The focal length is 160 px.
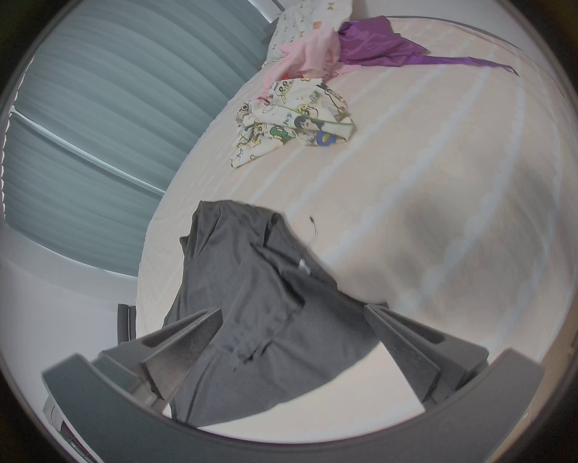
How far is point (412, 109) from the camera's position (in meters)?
0.133

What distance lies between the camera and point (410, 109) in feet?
0.441

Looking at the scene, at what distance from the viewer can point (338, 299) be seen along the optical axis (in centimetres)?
12.2

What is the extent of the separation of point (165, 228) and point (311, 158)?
0.720 meters

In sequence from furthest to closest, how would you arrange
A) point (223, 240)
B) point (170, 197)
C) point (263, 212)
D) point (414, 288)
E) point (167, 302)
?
point (170, 197)
point (167, 302)
point (223, 240)
point (263, 212)
point (414, 288)

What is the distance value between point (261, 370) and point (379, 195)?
22.3 cm

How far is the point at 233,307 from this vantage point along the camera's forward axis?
187 millimetres

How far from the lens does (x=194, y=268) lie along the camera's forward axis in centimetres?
28.0

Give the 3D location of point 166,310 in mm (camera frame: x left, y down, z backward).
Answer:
(349, 225, -349)

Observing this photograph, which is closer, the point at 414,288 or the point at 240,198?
the point at 414,288

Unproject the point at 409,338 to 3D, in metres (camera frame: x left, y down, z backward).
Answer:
(-0.051, 0.045, -0.048)

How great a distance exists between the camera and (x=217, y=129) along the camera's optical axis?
64.0cm

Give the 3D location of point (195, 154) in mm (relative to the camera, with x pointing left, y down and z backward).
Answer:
(515, -426, -734)

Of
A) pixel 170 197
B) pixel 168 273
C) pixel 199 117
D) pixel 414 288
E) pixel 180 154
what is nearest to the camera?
pixel 414 288

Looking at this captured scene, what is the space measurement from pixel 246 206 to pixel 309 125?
0.468ft

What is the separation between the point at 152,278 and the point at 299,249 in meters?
0.752

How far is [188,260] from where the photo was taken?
301 millimetres

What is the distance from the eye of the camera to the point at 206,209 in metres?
0.315

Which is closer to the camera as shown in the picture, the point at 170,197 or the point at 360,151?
the point at 360,151

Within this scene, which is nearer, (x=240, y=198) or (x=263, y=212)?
(x=263, y=212)

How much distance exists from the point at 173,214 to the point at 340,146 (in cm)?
66.4

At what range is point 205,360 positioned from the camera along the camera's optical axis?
0.190 metres

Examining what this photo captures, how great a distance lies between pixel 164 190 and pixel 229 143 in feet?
4.442
